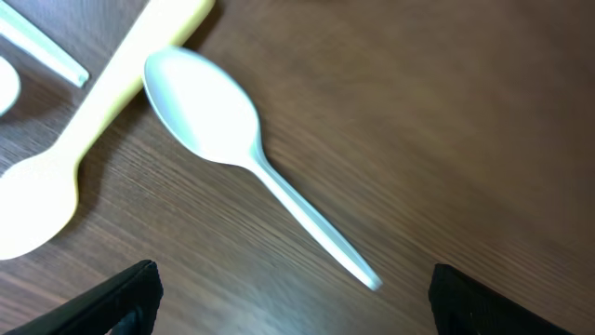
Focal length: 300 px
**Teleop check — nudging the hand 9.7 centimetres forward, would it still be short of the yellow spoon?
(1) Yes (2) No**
2

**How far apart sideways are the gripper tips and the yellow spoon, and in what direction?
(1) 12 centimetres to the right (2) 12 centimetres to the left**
2

